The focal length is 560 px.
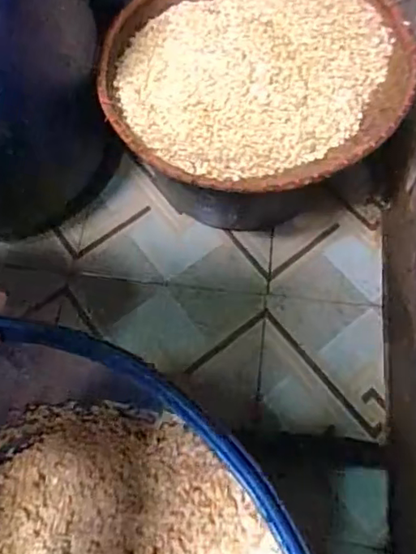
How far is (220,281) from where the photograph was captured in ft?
3.78

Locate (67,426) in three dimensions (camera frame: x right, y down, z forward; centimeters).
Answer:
(-19.9, 20.5, 83.6)

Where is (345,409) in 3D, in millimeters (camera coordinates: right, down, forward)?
(244, 226, 1036)

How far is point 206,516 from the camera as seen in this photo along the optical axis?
714mm

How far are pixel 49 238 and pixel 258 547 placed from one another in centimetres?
74.9

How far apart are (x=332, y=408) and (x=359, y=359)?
0.10m

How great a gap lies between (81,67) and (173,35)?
226mm

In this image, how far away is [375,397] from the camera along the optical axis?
1024 millimetres

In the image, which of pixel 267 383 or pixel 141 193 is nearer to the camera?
pixel 267 383

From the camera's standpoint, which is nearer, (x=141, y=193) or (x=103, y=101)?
(x=103, y=101)

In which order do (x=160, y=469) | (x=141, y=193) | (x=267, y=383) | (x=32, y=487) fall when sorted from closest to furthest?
(x=160, y=469) → (x=32, y=487) → (x=267, y=383) → (x=141, y=193)

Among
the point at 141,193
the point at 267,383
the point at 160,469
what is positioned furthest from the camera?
the point at 141,193

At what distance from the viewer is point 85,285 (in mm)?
1168

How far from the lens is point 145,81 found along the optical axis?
3.216 feet

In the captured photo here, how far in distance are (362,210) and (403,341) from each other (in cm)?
31.7

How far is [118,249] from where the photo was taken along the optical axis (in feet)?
3.90

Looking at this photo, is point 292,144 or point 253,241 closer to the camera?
point 292,144

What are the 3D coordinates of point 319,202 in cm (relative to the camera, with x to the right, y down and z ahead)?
(23.7, -16.4, 117.8)

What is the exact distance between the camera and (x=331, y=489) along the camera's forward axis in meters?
0.95

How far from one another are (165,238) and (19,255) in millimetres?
307

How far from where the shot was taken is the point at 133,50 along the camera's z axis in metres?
1.01

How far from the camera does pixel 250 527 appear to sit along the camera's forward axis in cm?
69.2

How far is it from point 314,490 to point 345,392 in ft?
0.58
